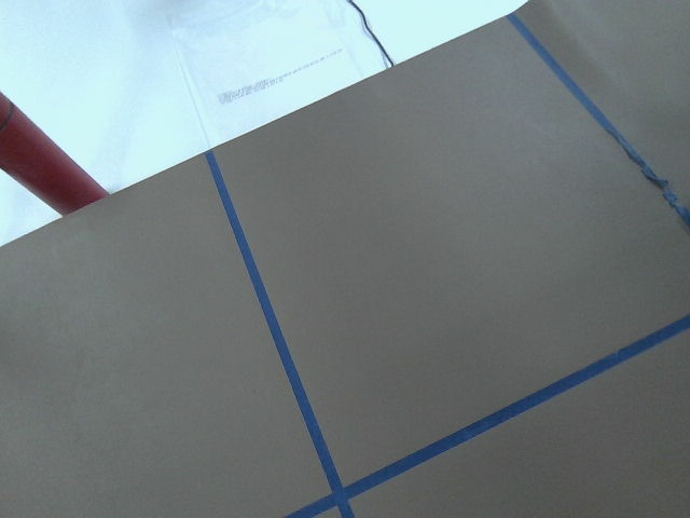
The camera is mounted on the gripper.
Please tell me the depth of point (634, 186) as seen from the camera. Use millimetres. around 496 millimetres
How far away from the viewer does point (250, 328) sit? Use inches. around 19.5 inches
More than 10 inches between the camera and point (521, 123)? yes
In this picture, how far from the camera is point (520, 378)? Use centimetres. around 43.9 centimetres
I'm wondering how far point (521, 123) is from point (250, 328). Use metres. around 0.360 metres
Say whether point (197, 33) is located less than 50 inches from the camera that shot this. yes
